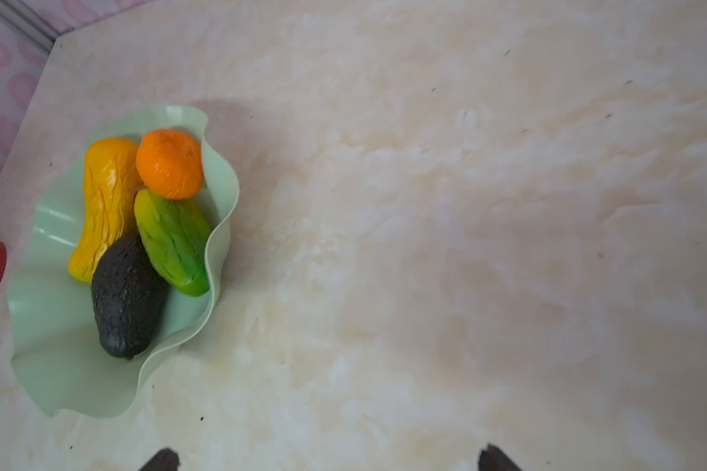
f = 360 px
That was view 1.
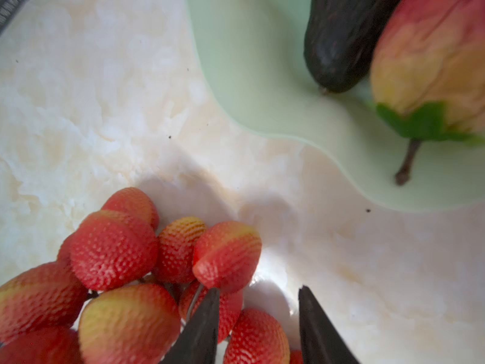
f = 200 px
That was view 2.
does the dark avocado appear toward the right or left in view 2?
Right
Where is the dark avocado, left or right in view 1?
Left
